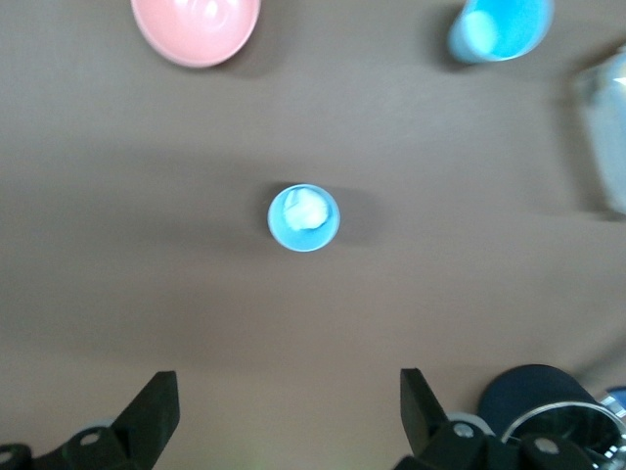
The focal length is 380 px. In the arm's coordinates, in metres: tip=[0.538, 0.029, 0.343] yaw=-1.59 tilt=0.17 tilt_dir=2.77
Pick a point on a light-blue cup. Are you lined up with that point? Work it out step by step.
Light-blue cup: pixel (300, 240)
Where the gripper would land: (319, 212)
Offset right in the picture ~ -0.023 m
Offset up in the picture ~ -0.032 m
Picture right, in the arm's axes = (cos(yaw), sin(yaw)) = (cos(-1.59), sin(-1.59)) = (-0.019, -1.000)
Picture up, in the arm's axes = (-sin(yaw), cos(yaw)) = (1.000, -0.019)
Move = offset right * picture right + offset up * picture up = -0.023 * (-0.019, -1.000) + (-0.032) * (1.000, -0.019) = (-0.032, 0.024) m
Target = tip + move = (0.538, 0.029) + (-0.032, 0.024) = (0.506, 0.053) m
Length of the move = sqrt((-0.032)**2 + 0.024**2) = 0.040 m
Lined up (within 0.02 m)? 0.040 >= 0.02, so no
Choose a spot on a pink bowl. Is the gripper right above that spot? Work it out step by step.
Pink bowl: pixel (194, 33)
Where the gripper would land: (319, 212)
Offset right in the picture ~ -0.145 m
Offset up in the picture ~ 0.213 m
Picture right, in the arm's axes = (cos(yaw), sin(yaw)) = (cos(-1.59), sin(-1.59)) = (-0.019, -1.000)
Picture up, in the arm's axes = (-sin(yaw), cos(yaw)) = (1.000, -0.019)
Move = offset right * picture right + offset up * picture up = -0.145 * (-0.019, -1.000) + 0.213 * (1.000, -0.019) = (0.216, 0.141) m
Target = tip + move = (0.538, 0.029) + (0.216, 0.141) = (0.754, 0.170) m
Length of the move = sqrt(0.216**2 + 0.141**2) = 0.258 m
Lined up (within 0.02 m)? 0.258 >= 0.02, so no
